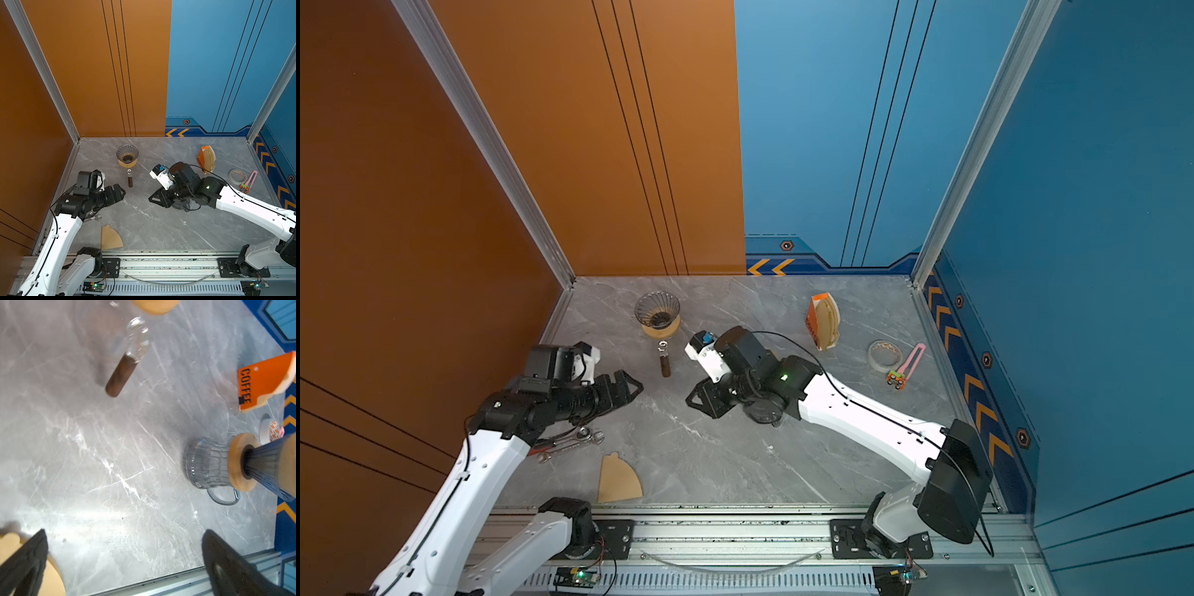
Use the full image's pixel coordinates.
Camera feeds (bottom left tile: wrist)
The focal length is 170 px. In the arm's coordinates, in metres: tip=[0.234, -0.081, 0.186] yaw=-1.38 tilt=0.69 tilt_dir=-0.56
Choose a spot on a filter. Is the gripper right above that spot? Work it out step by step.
Filter: at (0, 553)
Going straight down, the gripper lands at: (65, 483)
Gap right in the picture ≈ -0.078 m
Gap up in the picture ≈ -0.072 m
Picture right, in the arm's axes = (cos(yaw), sin(yaw)) = (cos(-1.38), sin(-1.38)) = (0.190, -0.982)
Picture up, in the arm's axes = (-sin(yaw), cos(yaw)) = (0.982, 0.190)
Move = gap right * picture right + gap up * picture up = -0.078 * (0.190, -0.982) + (-0.072) * (0.982, 0.190) = (-0.086, 0.063) m
Goal = tip + move = (0.234, -0.081) + (-0.086, 0.063) = (0.148, -0.018) m
Distance to move = sqrt((-0.086)^2 + 0.063^2) = 0.107 m
Lined up (within 0.02 m)? 0.107 >= 0.02, so no
